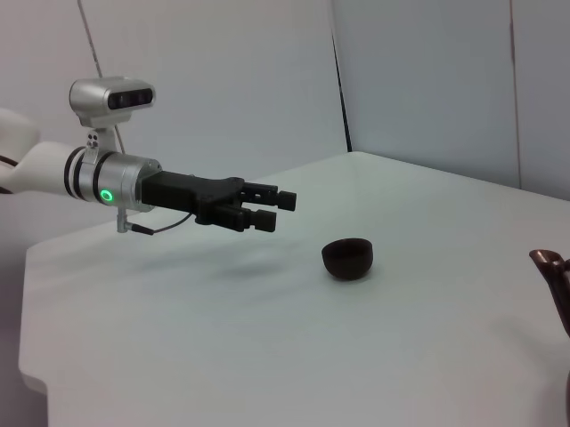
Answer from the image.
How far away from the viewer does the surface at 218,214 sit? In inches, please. The surface at 218,214 sits about 22.1 inches away.
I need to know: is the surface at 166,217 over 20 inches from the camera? Yes.
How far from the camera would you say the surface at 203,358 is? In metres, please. The surface at 203,358 sits about 0.456 metres away.
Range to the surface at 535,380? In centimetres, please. Depth: 36.4 centimetres.
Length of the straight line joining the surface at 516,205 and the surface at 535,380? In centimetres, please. Roughly 32.6 centimetres in a straight line.
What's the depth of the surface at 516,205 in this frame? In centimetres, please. Its depth is about 64.8 centimetres.
